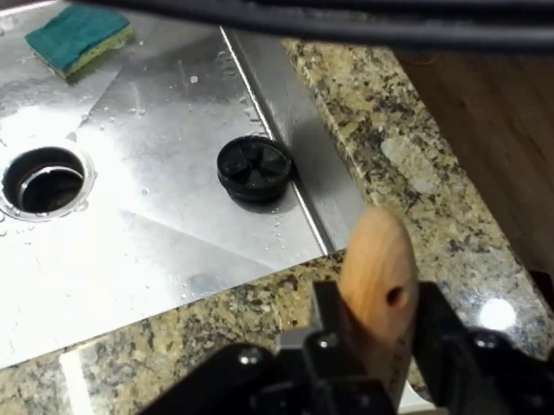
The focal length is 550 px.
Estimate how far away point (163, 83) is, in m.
0.687
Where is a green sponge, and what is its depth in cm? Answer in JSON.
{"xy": [75, 38], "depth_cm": 67.7}
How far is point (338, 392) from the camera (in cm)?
10.3
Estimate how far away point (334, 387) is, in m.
0.105
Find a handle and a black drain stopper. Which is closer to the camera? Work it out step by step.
Handle: pixel (377, 260), depth ≈ 15.2 cm
Black drain stopper: pixel (255, 169), depth ≈ 61.8 cm
Compare the depths: 15.2 < 61.8
Closer to the camera: handle
